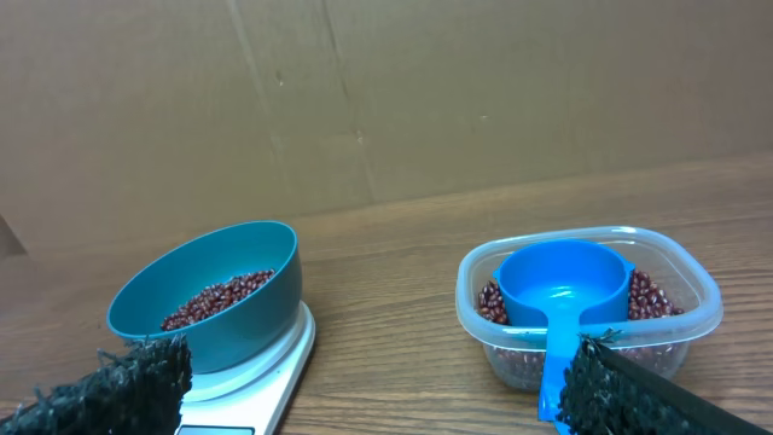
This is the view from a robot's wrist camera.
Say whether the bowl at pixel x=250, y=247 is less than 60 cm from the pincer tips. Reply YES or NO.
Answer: YES
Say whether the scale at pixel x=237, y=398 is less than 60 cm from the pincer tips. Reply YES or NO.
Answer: YES
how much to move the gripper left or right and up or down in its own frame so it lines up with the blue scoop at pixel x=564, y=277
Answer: right 13.5 cm, down 9.3 cm
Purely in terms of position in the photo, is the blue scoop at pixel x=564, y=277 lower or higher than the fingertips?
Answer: higher
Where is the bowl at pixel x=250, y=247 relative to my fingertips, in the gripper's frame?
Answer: left 14.5 cm, down 13.5 cm, forward 29.6 cm
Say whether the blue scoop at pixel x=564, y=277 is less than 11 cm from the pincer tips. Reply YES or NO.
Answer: NO
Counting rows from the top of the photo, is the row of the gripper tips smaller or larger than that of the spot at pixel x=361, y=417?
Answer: smaller
